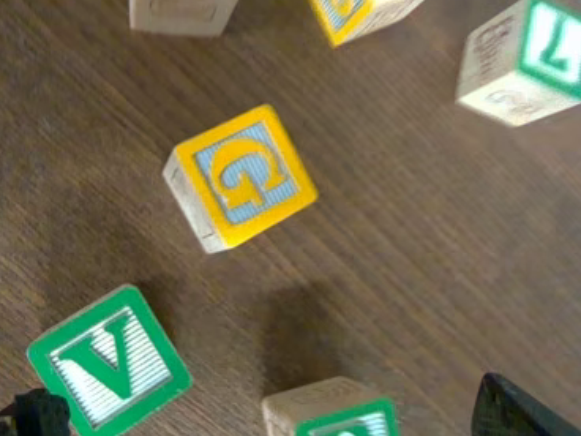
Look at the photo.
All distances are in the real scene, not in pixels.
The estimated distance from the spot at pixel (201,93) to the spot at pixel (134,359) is 89 millimeters.
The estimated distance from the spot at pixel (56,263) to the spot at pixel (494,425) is 122 millimeters.
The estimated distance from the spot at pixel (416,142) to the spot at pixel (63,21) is 127 millimeters.
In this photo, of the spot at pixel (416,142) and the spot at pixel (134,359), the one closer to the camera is the spot at pixel (134,359).
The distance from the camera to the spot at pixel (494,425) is 86 millimeters.
